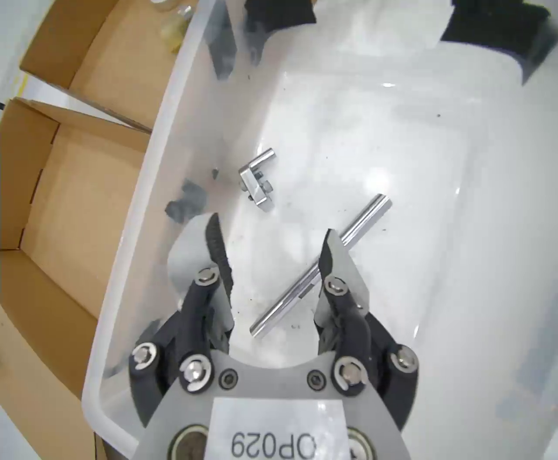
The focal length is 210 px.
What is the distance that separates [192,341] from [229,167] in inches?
5.49

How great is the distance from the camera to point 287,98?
19.0 cm

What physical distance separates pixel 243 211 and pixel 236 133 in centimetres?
6.6

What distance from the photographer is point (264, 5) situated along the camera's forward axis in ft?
0.423

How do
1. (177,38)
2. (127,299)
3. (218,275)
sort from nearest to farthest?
(218,275) → (127,299) → (177,38)

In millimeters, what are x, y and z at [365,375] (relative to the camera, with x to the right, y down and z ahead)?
(27, 41, 58)

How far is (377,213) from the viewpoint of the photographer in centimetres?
16.2

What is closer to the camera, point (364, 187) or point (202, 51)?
point (202, 51)

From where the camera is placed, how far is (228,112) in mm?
150

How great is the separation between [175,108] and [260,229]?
11.0cm

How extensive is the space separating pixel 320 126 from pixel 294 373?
18.4 cm

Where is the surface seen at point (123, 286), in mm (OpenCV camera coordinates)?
(-80, 29, 110)

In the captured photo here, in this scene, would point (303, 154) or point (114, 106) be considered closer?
point (303, 154)

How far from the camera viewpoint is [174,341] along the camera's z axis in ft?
0.245

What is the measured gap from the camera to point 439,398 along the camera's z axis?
145mm

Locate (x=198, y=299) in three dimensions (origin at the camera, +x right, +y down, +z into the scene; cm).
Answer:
(-2.8, 2.5, 8.0)

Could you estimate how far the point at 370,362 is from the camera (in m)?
0.068

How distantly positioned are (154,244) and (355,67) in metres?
0.216

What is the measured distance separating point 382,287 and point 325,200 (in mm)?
83

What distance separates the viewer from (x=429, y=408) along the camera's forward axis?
0.146m

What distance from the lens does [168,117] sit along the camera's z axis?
0.109 m

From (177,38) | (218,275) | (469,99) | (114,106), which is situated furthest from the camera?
(114,106)

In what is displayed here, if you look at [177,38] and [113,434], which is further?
[177,38]
